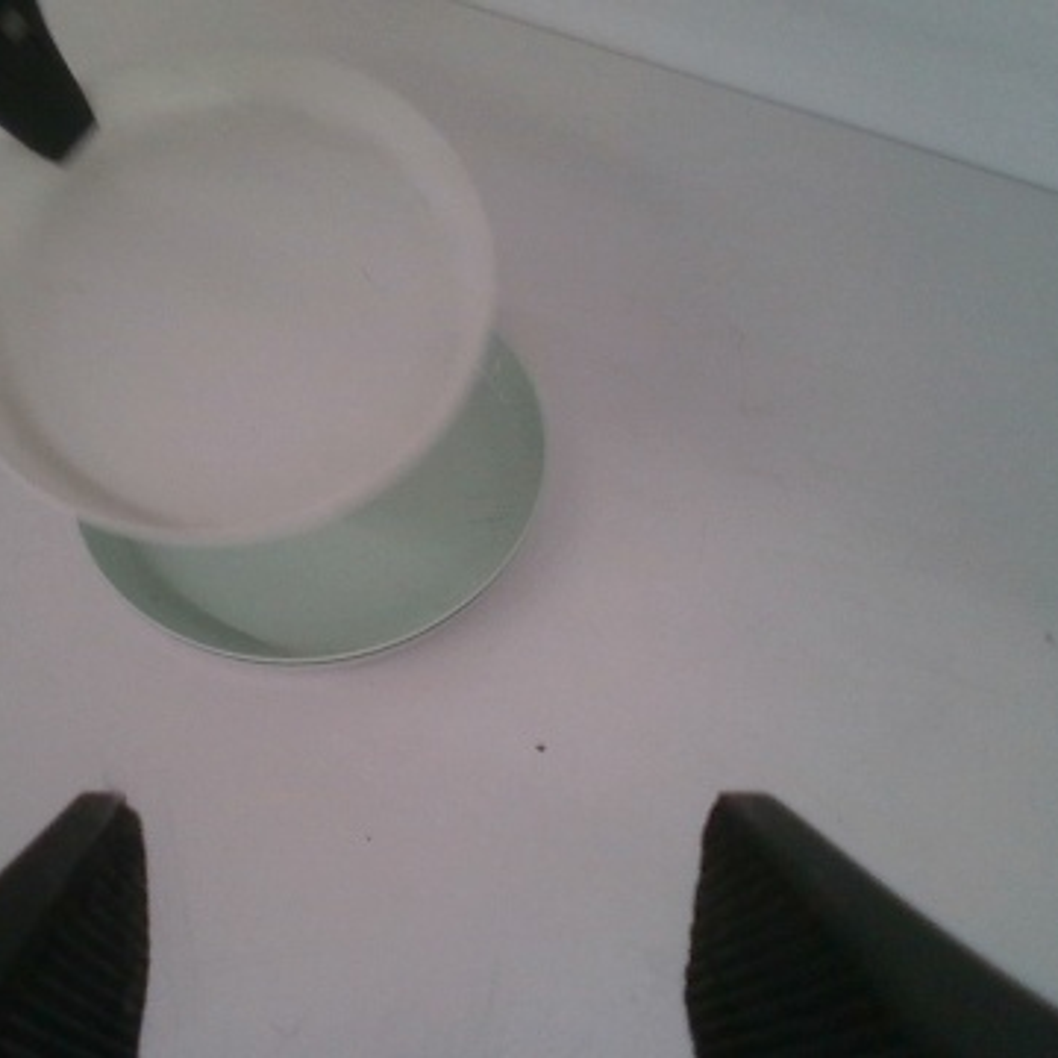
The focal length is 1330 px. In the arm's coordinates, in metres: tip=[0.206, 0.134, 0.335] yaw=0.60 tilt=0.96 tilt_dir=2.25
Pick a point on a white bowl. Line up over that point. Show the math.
White bowl: pixel (233, 324)
Where the gripper would land: below the image
Error right in the image ≈ -0.071 m
Error up in the image ≈ 0.269 m
Image right, in the arm's axes = (cos(yaw), sin(yaw)) = (cos(0.60), sin(0.60)) = (0.825, 0.565)
Image up, in the arm's axes = (-sin(yaw), cos(yaw)) = (-0.565, 0.825)
Move = error right * image right + error up * image up = -0.071 * (0.825, 0.565) + 0.269 * (-0.565, 0.825) = (-0.211, 0.182) m
Goal = tip + move = (0.206, 0.134) + (-0.211, 0.182) = (-0.005, 0.316) m
Distance to move = sqrt((-0.211)^2 + 0.182^2) = 0.279 m
Lined up already (within 0.02 m)? 0.279 >= 0.02, so no
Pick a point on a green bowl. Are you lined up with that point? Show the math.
Green bowl: pixel (421, 559)
Where the gripper would land: below the image
Error right in the image ≈ -0.014 m
Error up in the image ≈ 0.233 m
Image right, in the arm's axes = (cos(yaw), sin(yaw)) = (cos(0.60), sin(0.60)) = (0.825, 0.565)
Image up, in the arm's axes = (-sin(yaw), cos(yaw)) = (-0.565, 0.825)
Move = error right * image right + error up * image up = -0.014 * (0.825, 0.565) + 0.233 * (-0.565, 0.825) = (-0.143, 0.184) m
Goal = tip + move = (0.206, 0.134) + (-0.143, 0.184) = (0.063, 0.318) m
Distance to move = sqrt((-0.143)^2 + 0.184^2) = 0.233 m
Lined up (within 0.02 m)? 0.233 >= 0.02, so no
